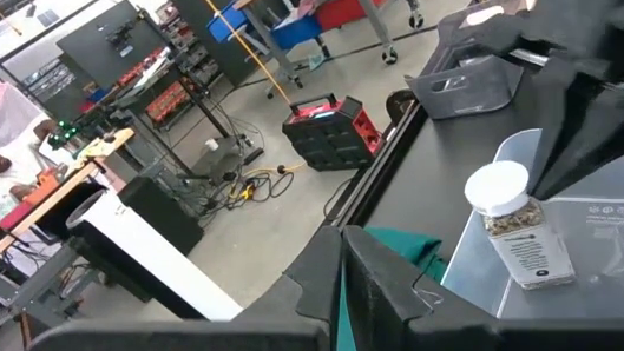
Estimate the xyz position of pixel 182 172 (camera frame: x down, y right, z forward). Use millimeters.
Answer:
(-28, -1199, 3514)

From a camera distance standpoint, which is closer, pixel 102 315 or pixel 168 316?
pixel 168 316

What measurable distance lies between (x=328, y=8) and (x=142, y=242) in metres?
2.72

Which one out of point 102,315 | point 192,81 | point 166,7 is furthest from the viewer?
point 166,7

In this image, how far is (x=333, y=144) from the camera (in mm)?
2237

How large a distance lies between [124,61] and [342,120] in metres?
2.02

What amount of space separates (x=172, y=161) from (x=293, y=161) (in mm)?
1370

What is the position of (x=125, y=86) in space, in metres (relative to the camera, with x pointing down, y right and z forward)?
(-0.736, -1.539, 3.116)

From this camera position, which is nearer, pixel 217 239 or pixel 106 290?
pixel 217 239

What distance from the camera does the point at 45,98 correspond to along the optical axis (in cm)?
340.3

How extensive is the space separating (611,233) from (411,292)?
348 millimetres

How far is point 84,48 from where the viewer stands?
281.6 centimetres

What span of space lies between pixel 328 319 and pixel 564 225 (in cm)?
37.3

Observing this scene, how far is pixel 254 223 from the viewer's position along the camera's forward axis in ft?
8.25

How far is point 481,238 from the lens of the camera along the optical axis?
32.5 cm

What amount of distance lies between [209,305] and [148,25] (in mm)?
2493

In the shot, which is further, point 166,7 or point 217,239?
point 166,7

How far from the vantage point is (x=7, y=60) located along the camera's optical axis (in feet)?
11.55

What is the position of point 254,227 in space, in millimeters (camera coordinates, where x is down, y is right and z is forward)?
(338, -373, 2463)

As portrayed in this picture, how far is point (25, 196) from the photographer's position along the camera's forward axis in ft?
8.48

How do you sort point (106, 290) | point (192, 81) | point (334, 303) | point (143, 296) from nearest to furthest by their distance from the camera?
point (334, 303)
point (143, 296)
point (106, 290)
point (192, 81)

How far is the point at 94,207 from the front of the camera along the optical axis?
1.12 m

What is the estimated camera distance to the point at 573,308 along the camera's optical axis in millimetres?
298
